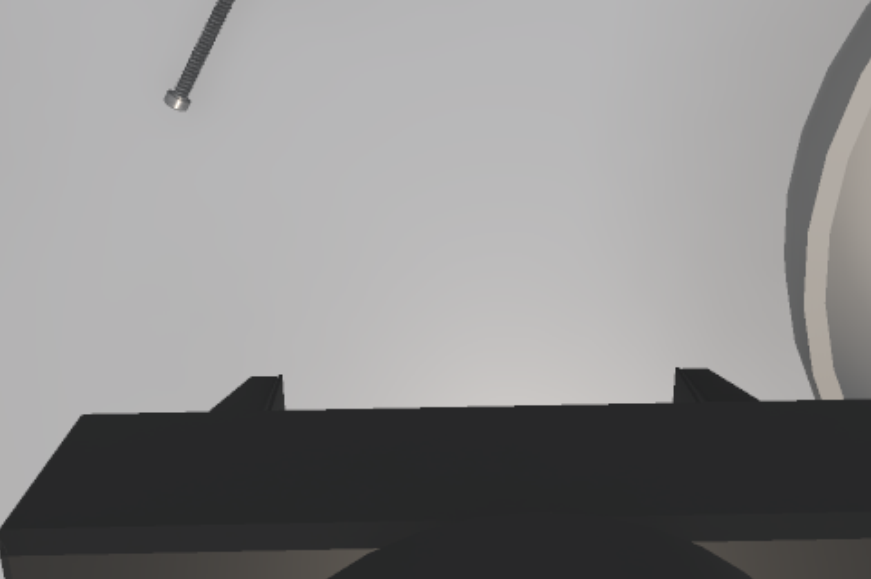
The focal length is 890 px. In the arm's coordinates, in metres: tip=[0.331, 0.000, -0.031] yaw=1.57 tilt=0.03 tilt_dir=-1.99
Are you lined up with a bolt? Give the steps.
Bolt: at (203, 46)
Spot straight below the gripper: (476, 361)
Error right in the image: about -0.049 m
Error up in the image: about 0.065 m
Image right, in the arm's axes = (cos(yaw), sin(yaw)) = (cos(1.57), sin(1.57)) = (0.001, 1.000)
Image up, in the arm's axes = (-sin(yaw), cos(yaw)) = (-1.000, 0.001)
Move = error right * image right + error up * image up = -0.049 * (0.001, 1.000) + 0.065 * (-1.000, 0.001) = (-0.065, -0.049) m
New position = tip + move = (0.331, 0.000) + (-0.065, -0.049) = (0.266, -0.049) m
Length of the move = sqrt((-0.065)^2 + (-0.049)^2) = 0.081 m
Lined up (within 0.02 m)? 0.081 >= 0.02, so no
